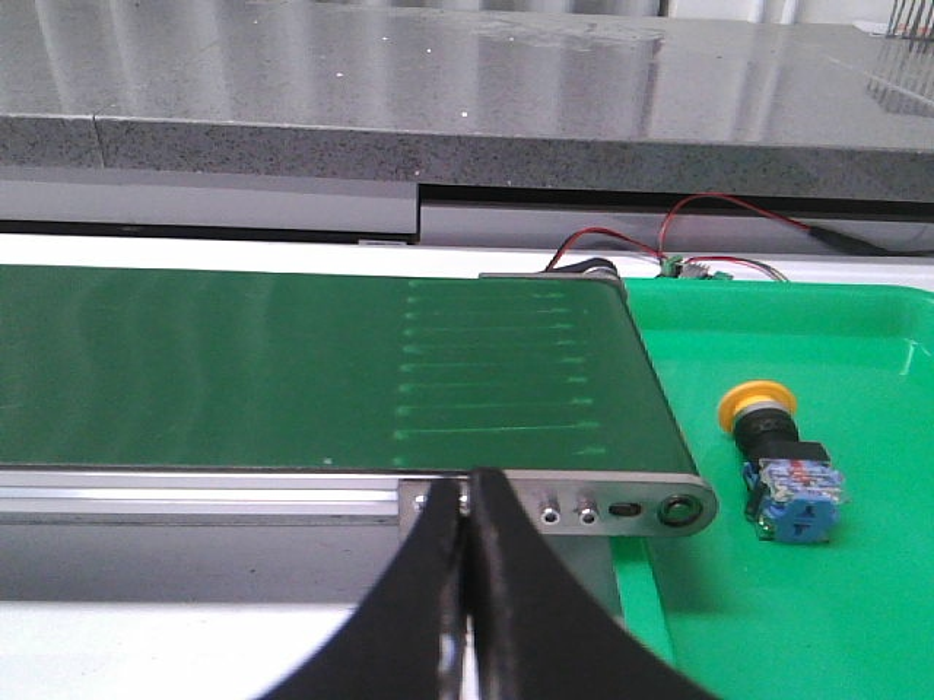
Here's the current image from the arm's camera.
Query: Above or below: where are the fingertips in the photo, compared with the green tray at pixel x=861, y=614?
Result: Above.
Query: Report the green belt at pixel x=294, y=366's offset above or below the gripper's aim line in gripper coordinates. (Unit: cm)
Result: Down: 5.2 cm.
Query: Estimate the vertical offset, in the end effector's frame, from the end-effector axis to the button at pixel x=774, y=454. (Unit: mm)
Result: Down: 98 mm.
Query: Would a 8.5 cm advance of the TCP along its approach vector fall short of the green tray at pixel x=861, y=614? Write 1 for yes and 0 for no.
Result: 1
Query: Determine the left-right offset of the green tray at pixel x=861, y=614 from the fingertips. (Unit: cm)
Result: Right: 15.7 cm.
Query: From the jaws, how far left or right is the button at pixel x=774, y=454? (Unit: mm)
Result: Right: 139 mm.
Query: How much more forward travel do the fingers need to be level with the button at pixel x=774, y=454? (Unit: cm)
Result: About 19.5 cm.
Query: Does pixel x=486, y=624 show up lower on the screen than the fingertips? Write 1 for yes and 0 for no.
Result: 1.
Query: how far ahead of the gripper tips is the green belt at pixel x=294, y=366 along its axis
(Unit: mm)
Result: About 188 mm.
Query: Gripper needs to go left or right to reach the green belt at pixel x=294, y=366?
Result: Left.
